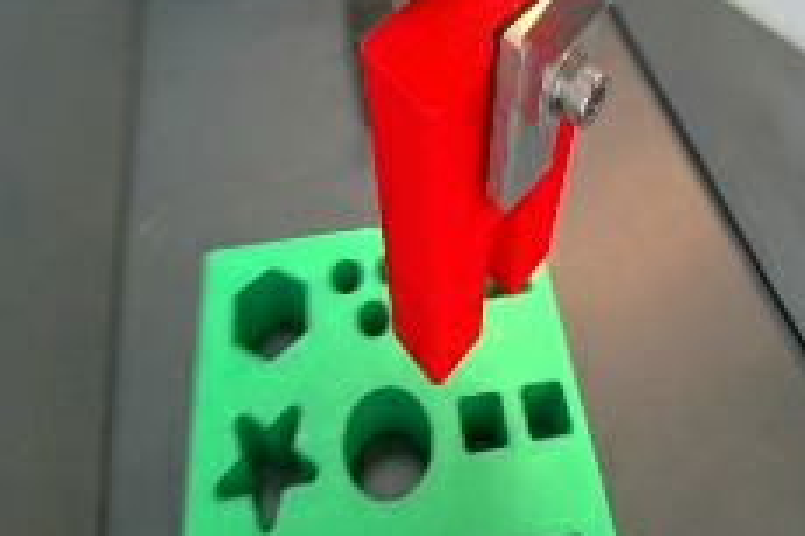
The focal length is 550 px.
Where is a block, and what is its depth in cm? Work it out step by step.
Pixel: (358, 513)
Endpoints: (190, 457), (593, 457)
Span in the image = 593 - 190 = 403 px
Actual span ≈ 23.0 cm
Depth = focal length × actual span / span in the image = 550 × 23.0 / 403 = 31.4 cm
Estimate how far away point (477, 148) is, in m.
0.130
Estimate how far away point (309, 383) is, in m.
0.332
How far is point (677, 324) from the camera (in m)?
0.417
